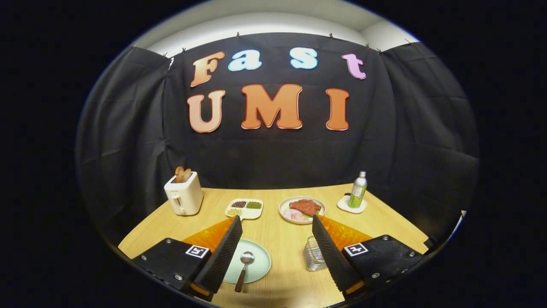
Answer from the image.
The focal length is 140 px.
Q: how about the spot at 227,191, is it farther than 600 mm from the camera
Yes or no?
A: Yes.
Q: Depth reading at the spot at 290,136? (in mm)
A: 793 mm.
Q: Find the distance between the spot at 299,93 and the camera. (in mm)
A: 728 mm.
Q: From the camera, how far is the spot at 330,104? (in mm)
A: 744 mm.
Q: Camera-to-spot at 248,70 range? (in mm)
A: 684 mm.
